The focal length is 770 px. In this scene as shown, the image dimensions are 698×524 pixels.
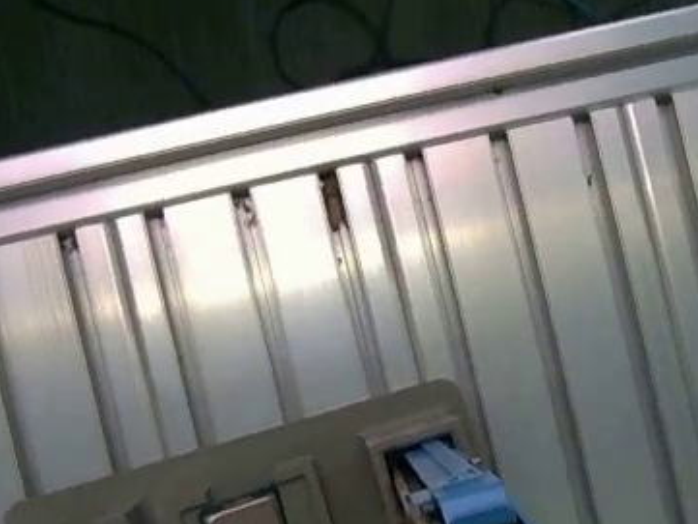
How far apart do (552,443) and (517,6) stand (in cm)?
103.8

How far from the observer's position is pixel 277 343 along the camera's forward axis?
1.147ft

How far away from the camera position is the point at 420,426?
0.308 metres

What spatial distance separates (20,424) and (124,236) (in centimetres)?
9.6

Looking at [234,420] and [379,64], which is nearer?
[234,420]

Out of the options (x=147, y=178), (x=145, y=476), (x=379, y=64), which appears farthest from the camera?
(x=379, y=64)

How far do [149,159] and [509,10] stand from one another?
3.326ft

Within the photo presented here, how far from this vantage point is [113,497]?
0.326 metres

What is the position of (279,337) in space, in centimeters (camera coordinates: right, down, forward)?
(-3.2, 3.5, 35.0)

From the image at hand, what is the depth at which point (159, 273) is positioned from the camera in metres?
0.352

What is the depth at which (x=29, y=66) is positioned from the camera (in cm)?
121.2

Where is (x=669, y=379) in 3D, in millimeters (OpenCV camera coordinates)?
(148, 54, 347)

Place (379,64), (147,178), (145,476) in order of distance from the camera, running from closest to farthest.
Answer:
(145,476), (147,178), (379,64)

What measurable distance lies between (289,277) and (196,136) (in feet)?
0.249

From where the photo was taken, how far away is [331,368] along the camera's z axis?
1.129 ft

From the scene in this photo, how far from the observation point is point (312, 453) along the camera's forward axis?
1.084ft

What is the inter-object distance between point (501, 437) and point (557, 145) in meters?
0.137

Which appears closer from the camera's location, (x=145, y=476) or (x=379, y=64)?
(x=145, y=476)

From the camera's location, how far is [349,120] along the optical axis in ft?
1.207

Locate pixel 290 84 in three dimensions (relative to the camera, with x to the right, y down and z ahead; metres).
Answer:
(-0.089, -0.270, 1.217)

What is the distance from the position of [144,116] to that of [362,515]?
39.03 inches

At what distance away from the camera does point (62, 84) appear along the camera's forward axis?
1.209 m
